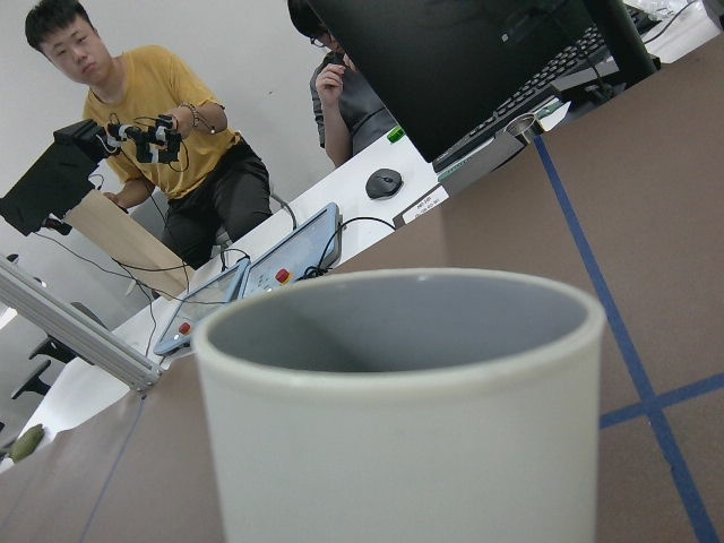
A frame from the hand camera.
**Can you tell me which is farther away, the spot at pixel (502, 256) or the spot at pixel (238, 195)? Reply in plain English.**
Between the spot at pixel (502, 256) and the spot at pixel (238, 195), the one lying at greater depth is the spot at pixel (238, 195).

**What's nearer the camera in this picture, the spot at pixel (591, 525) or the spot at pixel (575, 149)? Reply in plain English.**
The nearer to the camera, of the spot at pixel (591, 525) and the spot at pixel (575, 149), is the spot at pixel (591, 525).

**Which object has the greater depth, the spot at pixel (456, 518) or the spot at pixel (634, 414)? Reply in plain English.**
Depth comparison of the spot at pixel (456, 518) and the spot at pixel (634, 414): the farther is the spot at pixel (634, 414).

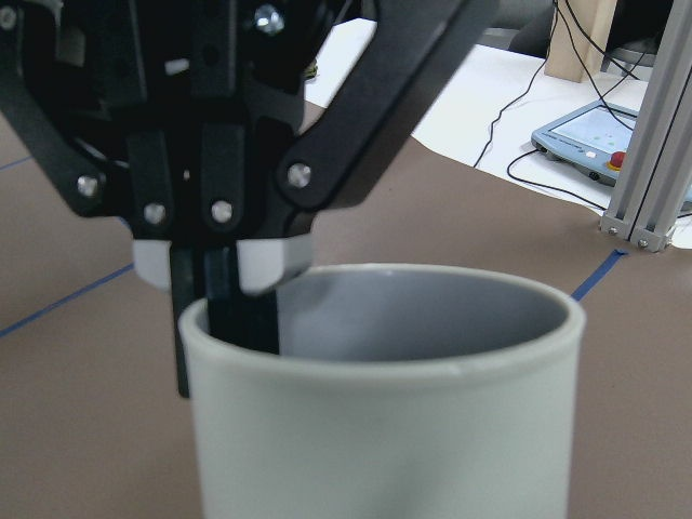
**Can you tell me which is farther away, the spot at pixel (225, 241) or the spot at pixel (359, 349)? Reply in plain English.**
Between the spot at pixel (225, 241) and the spot at pixel (359, 349), the one lying at greater depth is the spot at pixel (359, 349).

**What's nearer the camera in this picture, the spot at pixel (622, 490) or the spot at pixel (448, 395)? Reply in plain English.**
The nearer to the camera, of the spot at pixel (622, 490) and the spot at pixel (448, 395), is the spot at pixel (448, 395).

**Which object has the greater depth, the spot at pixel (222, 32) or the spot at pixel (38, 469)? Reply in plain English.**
Depth comparison of the spot at pixel (222, 32) and the spot at pixel (38, 469): the farther is the spot at pixel (38, 469).

